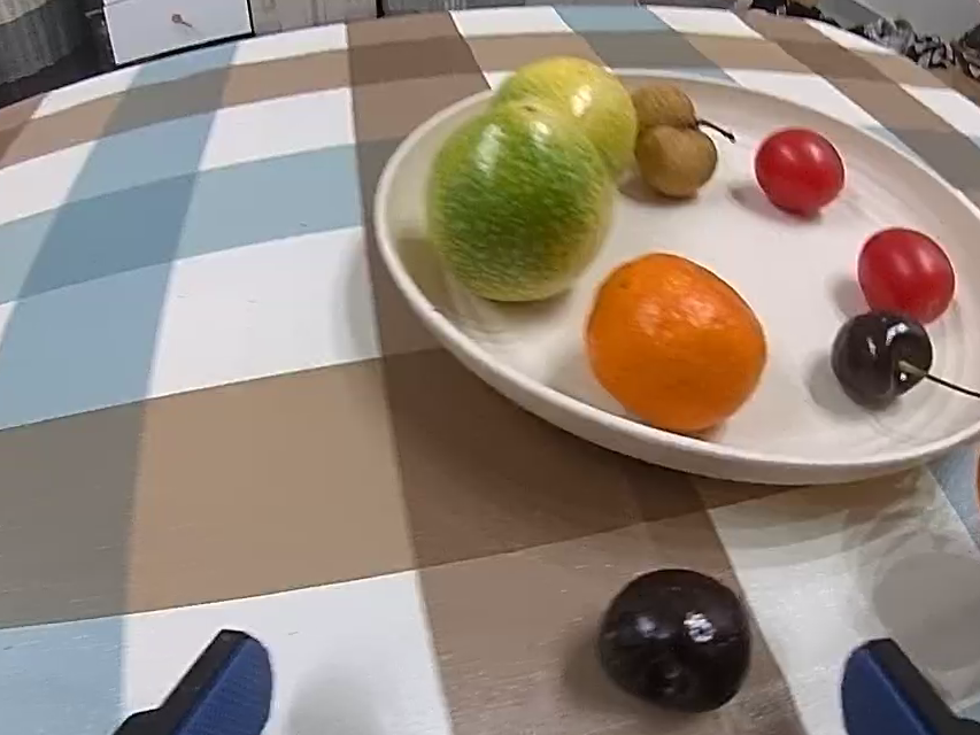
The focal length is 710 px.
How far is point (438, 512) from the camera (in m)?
0.152
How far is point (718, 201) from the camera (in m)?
0.235
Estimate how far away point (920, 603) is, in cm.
14.2
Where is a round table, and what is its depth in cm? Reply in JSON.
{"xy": [115, 407], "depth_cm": 16.4}
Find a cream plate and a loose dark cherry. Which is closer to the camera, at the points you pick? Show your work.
Cream plate: at (975, 242), depth ≈ 20.3 cm
Loose dark cherry: at (677, 639), depth ≈ 11.4 cm
Comparison: 11.4 < 20.3
Closer: loose dark cherry
